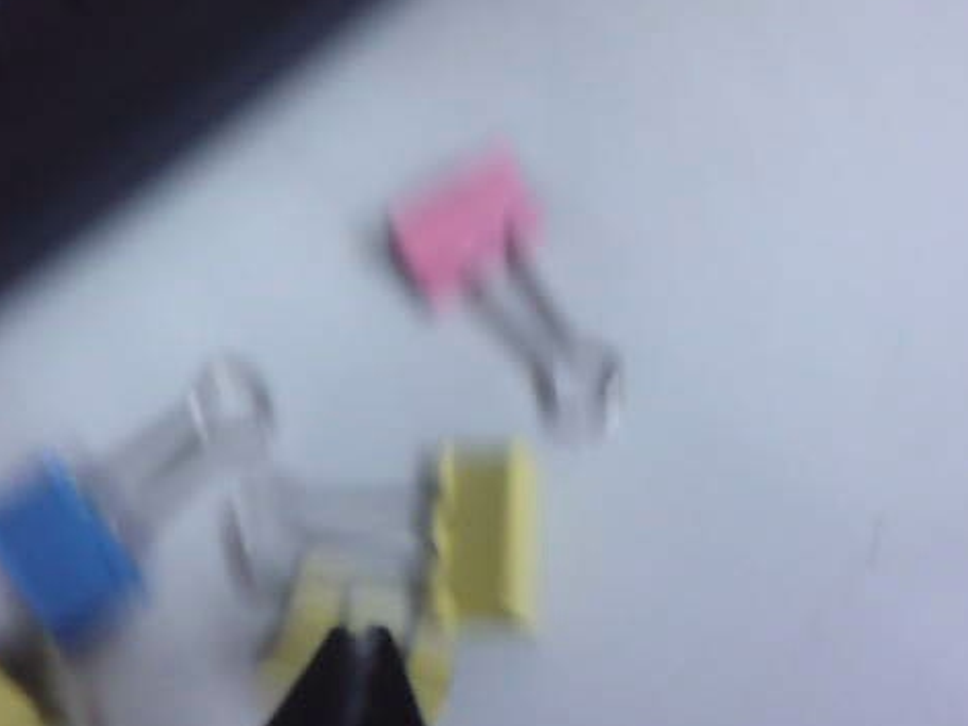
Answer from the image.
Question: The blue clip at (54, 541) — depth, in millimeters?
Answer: 147 mm

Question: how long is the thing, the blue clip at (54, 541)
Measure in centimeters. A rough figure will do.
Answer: 3 cm

